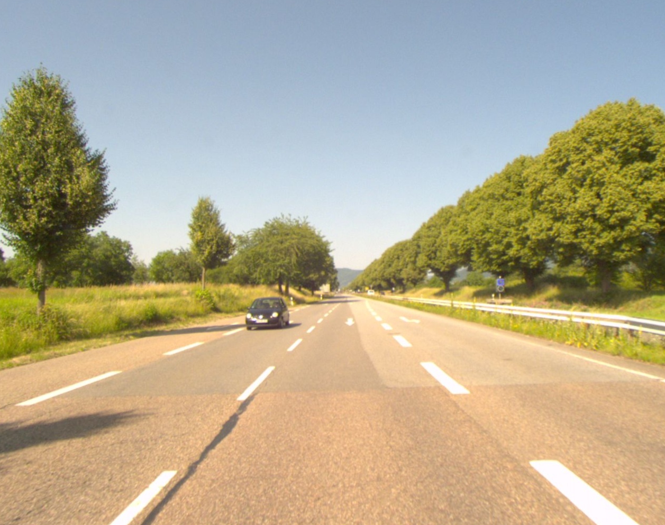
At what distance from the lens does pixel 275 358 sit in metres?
12.5

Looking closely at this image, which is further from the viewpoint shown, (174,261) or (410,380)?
(174,261)

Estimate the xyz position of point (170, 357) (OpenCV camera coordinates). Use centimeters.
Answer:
(-454, 266, 1337)

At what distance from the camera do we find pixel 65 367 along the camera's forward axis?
1209 centimetres

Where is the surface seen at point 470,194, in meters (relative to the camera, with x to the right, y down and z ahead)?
(19.13, -9.25, 67.34)

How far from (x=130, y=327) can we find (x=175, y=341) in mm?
7019

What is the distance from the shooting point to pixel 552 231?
3652 cm

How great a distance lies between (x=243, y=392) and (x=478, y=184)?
63.6 metres

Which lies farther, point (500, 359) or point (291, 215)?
point (291, 215)

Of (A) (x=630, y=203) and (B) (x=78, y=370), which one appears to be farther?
(A) (x=630, y=203)

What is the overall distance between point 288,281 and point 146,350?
50096mm

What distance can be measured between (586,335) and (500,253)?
43.5 metres

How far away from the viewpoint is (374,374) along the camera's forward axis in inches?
363

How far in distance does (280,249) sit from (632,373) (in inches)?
2141

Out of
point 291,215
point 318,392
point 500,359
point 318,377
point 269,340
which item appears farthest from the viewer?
point 291,215

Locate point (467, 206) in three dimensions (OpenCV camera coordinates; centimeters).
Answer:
(1831, -735, 6579)

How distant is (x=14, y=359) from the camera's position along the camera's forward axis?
14583 millimetres

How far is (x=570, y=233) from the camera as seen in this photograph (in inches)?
1384

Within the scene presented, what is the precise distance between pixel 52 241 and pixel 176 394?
12.0 metres

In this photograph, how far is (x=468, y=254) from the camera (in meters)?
72.6

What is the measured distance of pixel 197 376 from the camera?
10130 mm

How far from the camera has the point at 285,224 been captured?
6289 cm

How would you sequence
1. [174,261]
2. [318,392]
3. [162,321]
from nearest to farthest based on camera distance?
[318,392] < [162,321] < [174,261]
